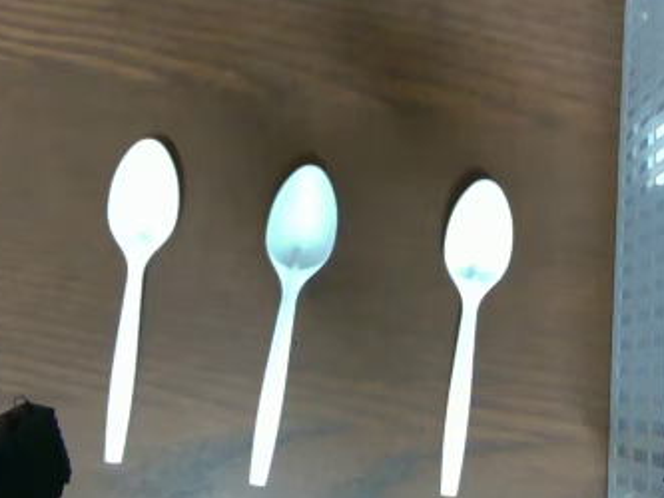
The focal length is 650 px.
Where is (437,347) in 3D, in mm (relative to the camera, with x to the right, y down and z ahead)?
(58, 53, 353)

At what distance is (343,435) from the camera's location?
1.127ft

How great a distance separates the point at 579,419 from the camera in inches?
13.72

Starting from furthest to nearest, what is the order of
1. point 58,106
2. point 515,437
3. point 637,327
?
point 58,106 → point 515,437 → point 637,327

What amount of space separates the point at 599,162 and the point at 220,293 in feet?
0.77

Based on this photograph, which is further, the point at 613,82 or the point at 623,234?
the point at 613,82

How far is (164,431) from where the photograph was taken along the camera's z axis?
341 millimetres

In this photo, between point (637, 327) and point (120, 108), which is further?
point (120, 108)

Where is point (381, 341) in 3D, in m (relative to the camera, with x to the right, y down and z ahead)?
(0.027, 0.050, 0.353)

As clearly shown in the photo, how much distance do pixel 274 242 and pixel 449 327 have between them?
4.19 inches

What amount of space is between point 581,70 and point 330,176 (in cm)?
17.1

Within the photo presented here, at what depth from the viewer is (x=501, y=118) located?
1.248ft

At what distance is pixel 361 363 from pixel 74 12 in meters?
0.27

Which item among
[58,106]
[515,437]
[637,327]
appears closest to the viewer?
[637,327]

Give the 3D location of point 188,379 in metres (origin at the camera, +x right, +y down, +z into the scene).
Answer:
(-0.075, 0.068, 0.346)

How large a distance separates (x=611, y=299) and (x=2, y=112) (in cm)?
36.1

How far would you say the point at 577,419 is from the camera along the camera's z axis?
348 mm

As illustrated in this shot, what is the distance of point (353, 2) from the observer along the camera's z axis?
0.39 m

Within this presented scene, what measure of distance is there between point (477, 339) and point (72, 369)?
0.704 ft

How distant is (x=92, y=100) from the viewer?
37.3 centimetres

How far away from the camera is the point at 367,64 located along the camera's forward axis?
0.38m

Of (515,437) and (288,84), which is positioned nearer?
(515,437)

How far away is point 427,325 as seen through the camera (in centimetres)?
35.5
